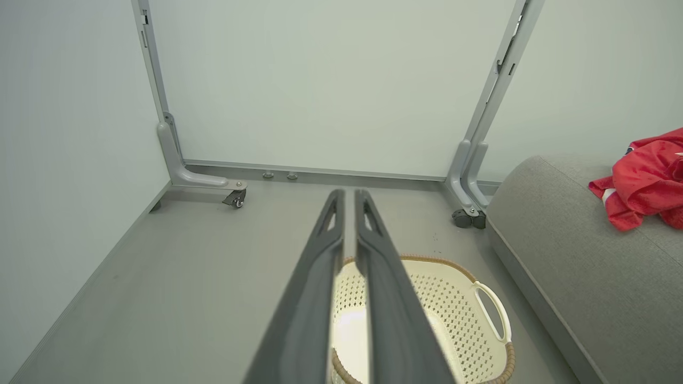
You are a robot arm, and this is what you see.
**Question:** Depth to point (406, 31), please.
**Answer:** 69.8 cm.

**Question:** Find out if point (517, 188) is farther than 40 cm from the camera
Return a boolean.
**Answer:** True

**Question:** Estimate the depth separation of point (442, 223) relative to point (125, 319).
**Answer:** 36.1 cm.

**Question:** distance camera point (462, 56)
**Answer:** 74.7 cm.

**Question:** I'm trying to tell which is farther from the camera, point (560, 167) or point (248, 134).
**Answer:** Point (248, 134).

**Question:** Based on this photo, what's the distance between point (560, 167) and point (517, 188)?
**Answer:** 10.2 cm.

